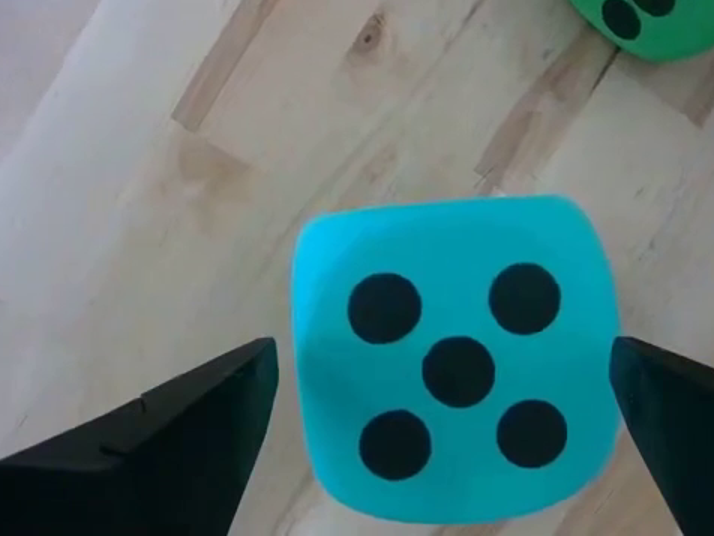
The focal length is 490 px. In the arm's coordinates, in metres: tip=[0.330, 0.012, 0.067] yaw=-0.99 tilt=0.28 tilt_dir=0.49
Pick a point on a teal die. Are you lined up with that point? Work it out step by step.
Teal die: at (456, 317)
Where the gripper would land: (447, 354)
Gap right in the image ≈ 0.003 m
Gap up in the image ≈ 0.008 m
Image right, in the arm's axes = (cos(yaw), sin(yaw)) = (cos(-0.99), sin(-0.99)) = (0.549, -0.836)
Image up, in the arm's axes = (-sin(yaw), cos(yaw)) = (0.836, 0.549)
Move = gap right · image right + gap up · image up = 0.003 · (0.549, -0.836) + 0.008 · (0.836, 0.549) = (0.008, 0.002) m
Target = tip + move = (0.330, 0.012) + (0.008, 0.002) = (0.338, 0.014) m
Distance to move = √(0.008² + 0.002²) = 0.008 m
Lined up (within 0.02 m)? 0.008 < 0.02, so yes
